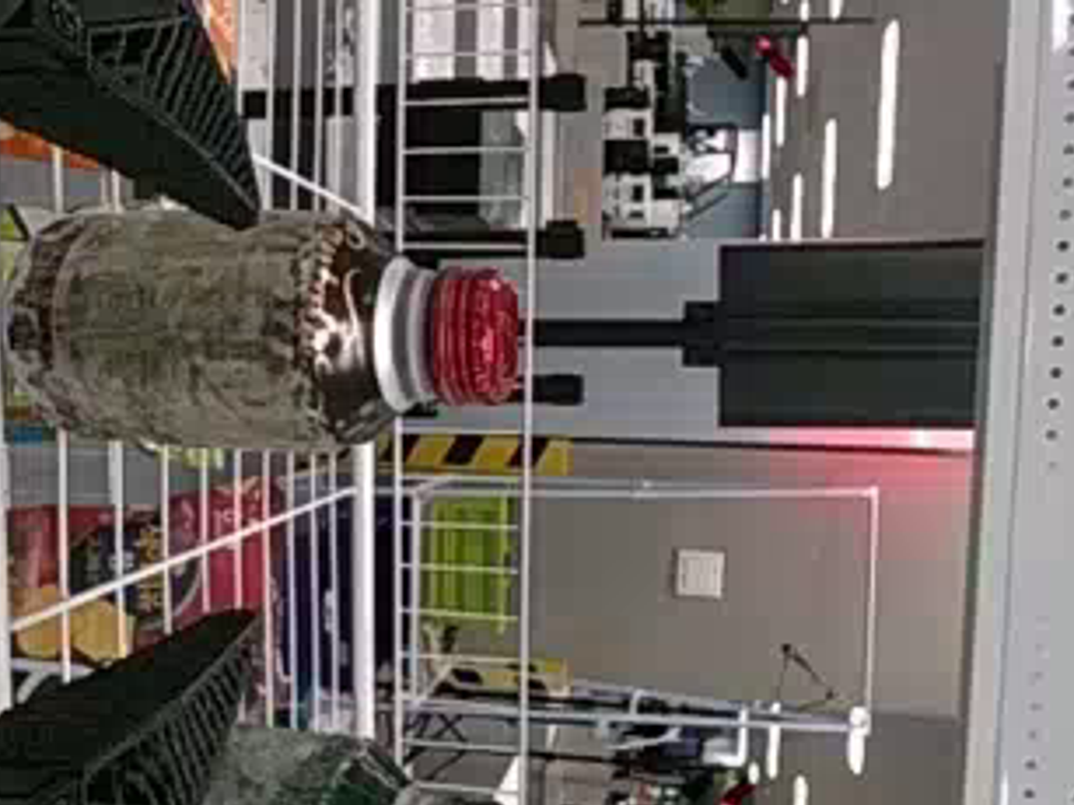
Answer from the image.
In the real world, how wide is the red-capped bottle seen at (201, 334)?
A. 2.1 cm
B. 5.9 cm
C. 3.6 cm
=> B. 5.9 cm
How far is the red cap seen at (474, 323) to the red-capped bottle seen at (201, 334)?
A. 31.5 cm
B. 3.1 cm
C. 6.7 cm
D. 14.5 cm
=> C. 6.7 cm
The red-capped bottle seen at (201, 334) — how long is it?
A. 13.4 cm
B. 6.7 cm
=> A. 13.4 cm
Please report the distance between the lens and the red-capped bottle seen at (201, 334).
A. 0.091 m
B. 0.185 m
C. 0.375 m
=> B. 0.185 m
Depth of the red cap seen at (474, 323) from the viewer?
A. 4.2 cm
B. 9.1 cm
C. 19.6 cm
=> C. 19.6 cm
